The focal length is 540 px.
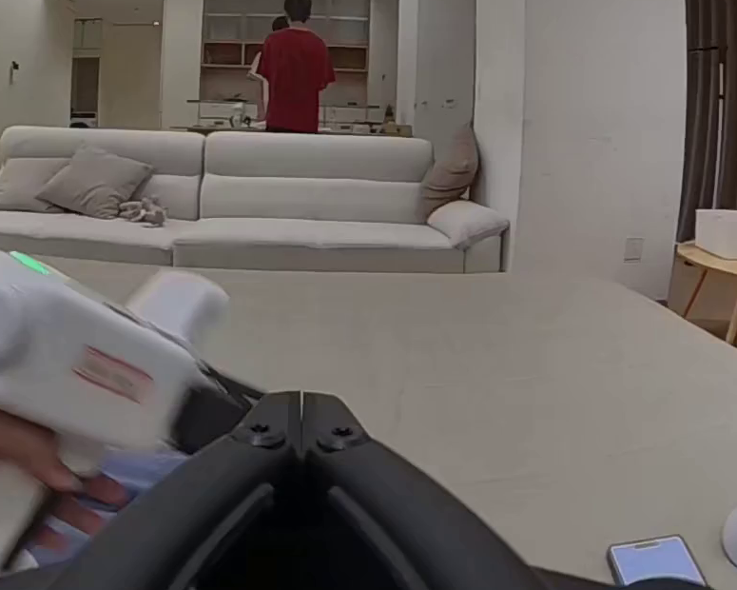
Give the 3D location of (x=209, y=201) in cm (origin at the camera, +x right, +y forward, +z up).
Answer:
(-76.3, 249.0, 43.6)

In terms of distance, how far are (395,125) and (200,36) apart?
2.78 m

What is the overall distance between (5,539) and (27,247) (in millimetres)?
2124

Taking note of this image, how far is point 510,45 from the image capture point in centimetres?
198.0

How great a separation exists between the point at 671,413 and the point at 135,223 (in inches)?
85.53

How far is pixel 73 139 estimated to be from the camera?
7.771ft

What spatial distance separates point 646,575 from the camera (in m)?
0.40

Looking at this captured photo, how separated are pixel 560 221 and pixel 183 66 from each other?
4878 mm

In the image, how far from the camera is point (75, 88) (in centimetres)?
598.4

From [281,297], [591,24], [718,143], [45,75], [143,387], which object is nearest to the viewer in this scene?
[143,387]

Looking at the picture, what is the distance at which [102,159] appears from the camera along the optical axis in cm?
231.6

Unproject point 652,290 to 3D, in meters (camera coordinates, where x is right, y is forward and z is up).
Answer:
(1.273, 2.248, -0.038)

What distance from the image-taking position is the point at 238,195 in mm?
2502

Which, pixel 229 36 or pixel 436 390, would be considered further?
pixel 229 36

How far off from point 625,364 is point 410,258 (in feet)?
4.47

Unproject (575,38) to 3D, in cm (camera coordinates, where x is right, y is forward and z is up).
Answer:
(84.5, 186.1, 95.5)

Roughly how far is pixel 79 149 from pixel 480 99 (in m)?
1.98

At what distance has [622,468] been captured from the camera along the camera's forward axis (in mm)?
554

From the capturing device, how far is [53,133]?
93.77 inches

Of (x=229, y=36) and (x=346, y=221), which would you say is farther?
(x=229, y=36)

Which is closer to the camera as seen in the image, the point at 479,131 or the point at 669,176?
the point at 669,176

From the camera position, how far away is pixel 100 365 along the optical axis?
23.2cm

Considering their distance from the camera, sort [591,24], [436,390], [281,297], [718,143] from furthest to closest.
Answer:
[718,143]
[591,24]
[281,297]
[436,390]
